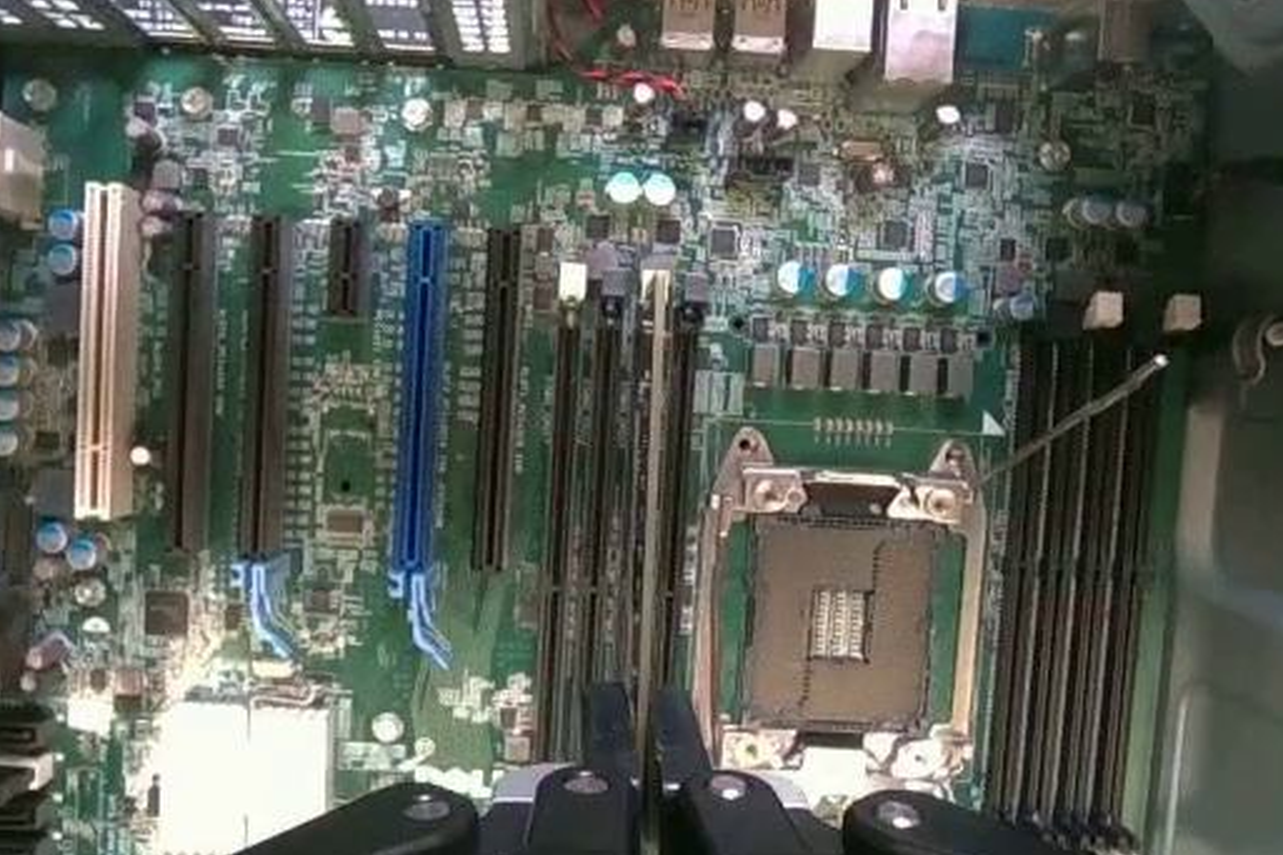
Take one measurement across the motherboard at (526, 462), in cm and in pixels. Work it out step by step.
Real size ≈ 31.0 cm
Endpoints: (13, 488), (1177, 431)
Size in pixels = √((1177 − 13)² + (488 − 431)²) = 1165 px
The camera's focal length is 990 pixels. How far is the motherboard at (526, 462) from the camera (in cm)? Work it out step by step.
Depth = focal length × real size / size in pixels = 990 × 31.0 / 1165 = 26.3 cm
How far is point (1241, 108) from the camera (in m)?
0.246
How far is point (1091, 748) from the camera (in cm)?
26.8
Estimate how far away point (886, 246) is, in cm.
25.9
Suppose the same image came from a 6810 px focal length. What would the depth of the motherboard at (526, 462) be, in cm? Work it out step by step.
Depth = focal length × real size / size in pixels = 6810 × 31.0 / 1165 = 181.2 cm
